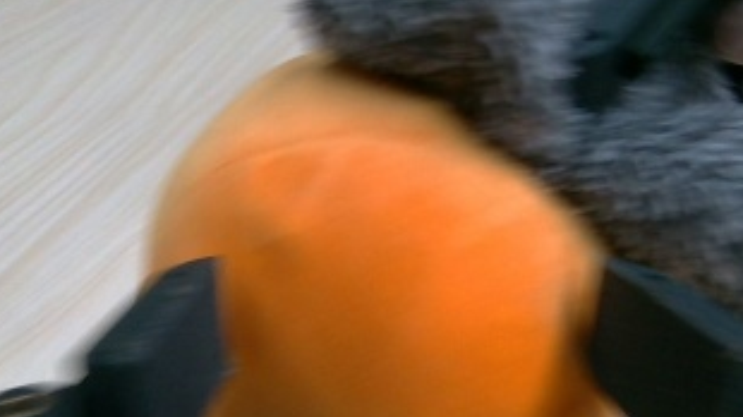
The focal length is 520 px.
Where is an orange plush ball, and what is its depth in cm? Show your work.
Location: (411, 272)
Opposite edges: (153, 239), (588, 328)
Size in the image = √((588 - 153)² + (328 - 239)²) = 444 px
Real size ≈ 8.2 cm
Depth = focal length · real size / size in the image = 520 · 8.2 / 444 = 9.6 cm
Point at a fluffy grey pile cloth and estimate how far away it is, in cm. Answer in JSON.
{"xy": [713, 183], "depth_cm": 10.5}
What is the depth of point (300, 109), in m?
0.107
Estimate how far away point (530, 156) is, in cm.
11.2
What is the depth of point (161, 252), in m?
0.095
